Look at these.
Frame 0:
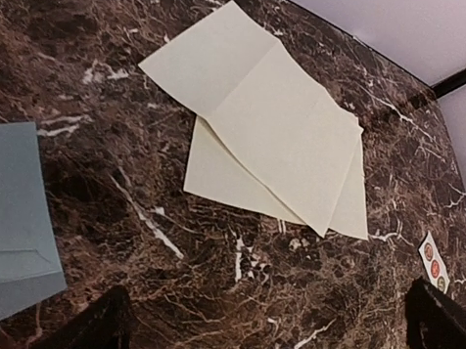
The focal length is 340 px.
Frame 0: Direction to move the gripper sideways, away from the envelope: right.
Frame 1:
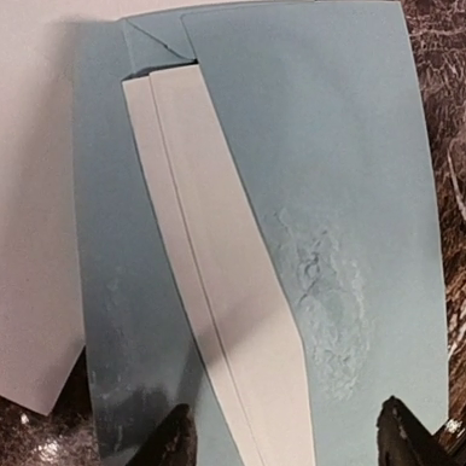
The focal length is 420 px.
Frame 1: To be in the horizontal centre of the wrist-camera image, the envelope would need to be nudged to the left.
